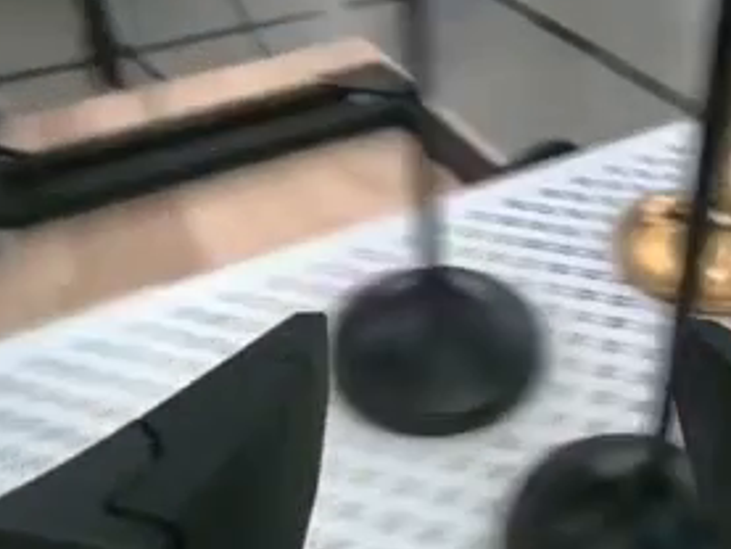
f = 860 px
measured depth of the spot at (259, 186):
63.6 centimetres.
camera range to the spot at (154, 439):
7.5 centimetres.
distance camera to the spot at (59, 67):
278.3 centimetres.
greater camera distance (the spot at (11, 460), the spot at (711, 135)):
The spot at (11, 460).
